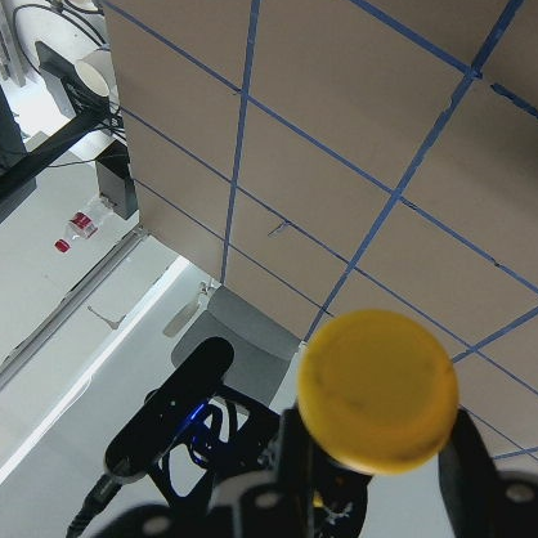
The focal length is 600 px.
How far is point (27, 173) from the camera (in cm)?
112.6
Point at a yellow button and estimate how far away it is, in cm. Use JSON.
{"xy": [376, 376], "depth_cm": 14.7}
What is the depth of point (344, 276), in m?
1.020
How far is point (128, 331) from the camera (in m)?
2.323
